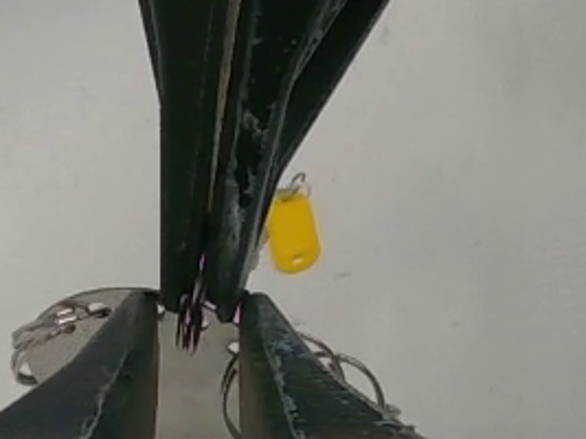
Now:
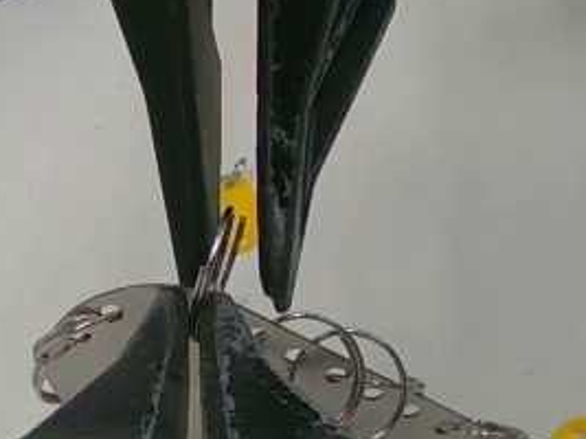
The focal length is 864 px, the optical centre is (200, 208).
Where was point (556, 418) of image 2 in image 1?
out of view
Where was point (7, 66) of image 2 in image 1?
[55, 45]
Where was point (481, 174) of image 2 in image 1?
[549, 218]
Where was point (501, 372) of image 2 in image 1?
[561, 428]
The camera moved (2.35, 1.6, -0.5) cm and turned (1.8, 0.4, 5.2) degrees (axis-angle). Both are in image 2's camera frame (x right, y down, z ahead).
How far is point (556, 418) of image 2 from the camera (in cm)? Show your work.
Same point in image 1: out of view, so can't triangulate
Estimated depth ≈ 26.8 cm
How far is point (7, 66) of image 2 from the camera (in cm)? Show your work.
Same point in image 1: (55, 45)
Lens distortion: small
Corrected for the turn = (55, 45) rotated by (-1.8, -0.4, -5.2) degrees = (37, 87)
Parallax in x = 37 − 7 = 30 px
Pixels from centre = 37 − 200 = -163 px
Depth = (focal length × move right − pixels from centre × move ahead) / parallax = (864 × 2.35 − (-163) × (-0.5)) / 30 = (2030.4 − 81.5) / 30 = 1948.9 / 30 = 65.0 cm
